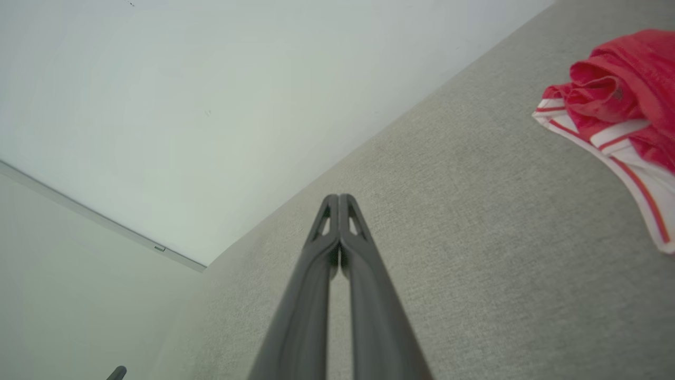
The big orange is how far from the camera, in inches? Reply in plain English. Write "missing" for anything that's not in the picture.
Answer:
missing
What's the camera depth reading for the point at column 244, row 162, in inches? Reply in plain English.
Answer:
29 inches from the camera.
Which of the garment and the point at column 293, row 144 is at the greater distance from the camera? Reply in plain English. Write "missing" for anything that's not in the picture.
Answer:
Looks like the point at column 293, row 144.
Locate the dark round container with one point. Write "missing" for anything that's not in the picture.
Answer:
missing
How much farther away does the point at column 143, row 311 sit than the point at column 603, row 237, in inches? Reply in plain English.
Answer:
The point at column 143, row 311 sits 30 inches further back.
